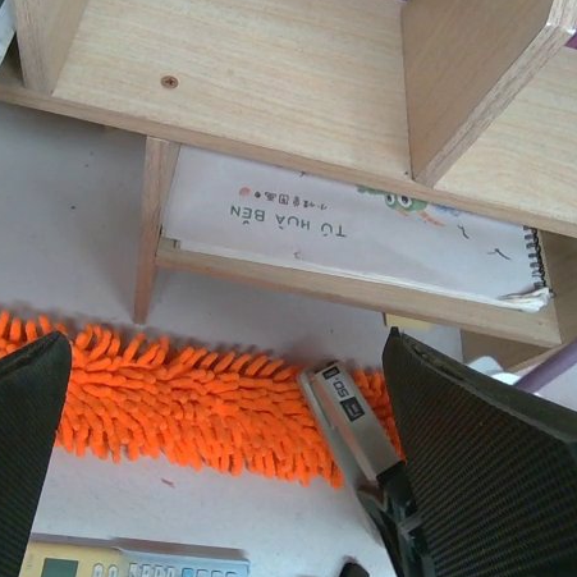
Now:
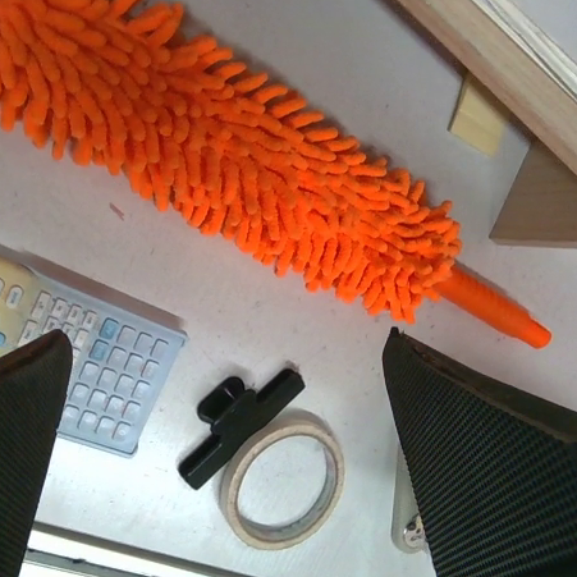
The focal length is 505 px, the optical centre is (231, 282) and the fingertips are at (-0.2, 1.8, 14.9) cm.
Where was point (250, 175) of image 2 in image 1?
[246, 421]
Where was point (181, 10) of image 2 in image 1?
[165, 339]
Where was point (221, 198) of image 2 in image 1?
[233, 445]
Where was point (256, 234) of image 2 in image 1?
[269, 460]
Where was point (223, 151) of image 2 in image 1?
[223, 412]
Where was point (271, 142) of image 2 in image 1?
[252, 393]
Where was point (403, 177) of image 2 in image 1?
[360, 375]
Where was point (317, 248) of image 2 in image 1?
[320, 452]
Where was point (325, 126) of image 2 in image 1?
[285, 367]
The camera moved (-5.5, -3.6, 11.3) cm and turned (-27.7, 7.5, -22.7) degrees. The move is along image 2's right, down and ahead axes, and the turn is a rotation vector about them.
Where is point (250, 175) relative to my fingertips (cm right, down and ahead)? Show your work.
Match in image 1: (246, 421)
Lens distortion: small
Corrected for the turn = (246, 421) rotated by (27.7, -7.5, 22.7) degrees = (174, 160)
Parallax in x = 174 - 250 = -76 px
Pixels from centre = 174 - 231 = -57 px
Depth = (focal length * move right - pixels from centre * move ahead) / parallax = (505 * (-5.5) - (-57) * 11.3) / (-76) = (-2777.5 - (-644.1)) / (-76) = -2133.4 / (-76) = 28.1 cm
Right of the camera = (x - centre x) * depth / focal length = (250 - 231) * 28.1 / 505 = 1.1 cm
Down from the camera = (y - centre y) * depth / focal length = (175 - 282) * 28.1 / 505 = -6.0 cm
From the fingertips = (right, down, depth) - fingertips = (1.1, -6.0, 28.1) - (-0.2, 1.8, 14.9) = (1.3, -7.8, 13.2) cm
Between the fingers? no
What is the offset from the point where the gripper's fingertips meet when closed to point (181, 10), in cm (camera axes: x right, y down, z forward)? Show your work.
Match in image 1: (165, 339)
Lens distortion: small
Corrected for the turn = (165, 339) rotated by (27.7, -7.5, 22.7) degrees = (122, 41)
Parallax in x = 122 - 181 = -59 px
Pixels from centre = 122 - 231 = -109 px
Depth = (focal length * move right - pixels from centre * move ahead) / parallax = (505 * (-5.5) - (-109) * 11.3) / (-59) = (-2777.5 - (-1231.7)) / (-59) = -1545.8 / (-59) = 26.2 cm
Right of the camera ~ -2.7 cm
Down from the camera ~ -14.2 cm
From the fingertips = (right, down, depth) - fingertips = (-2.7, -14.2, 26.2) - (-0.2, 1.8, 14.9) = (-2.5, -16.0, 11.3) cm
Between the fingers? no
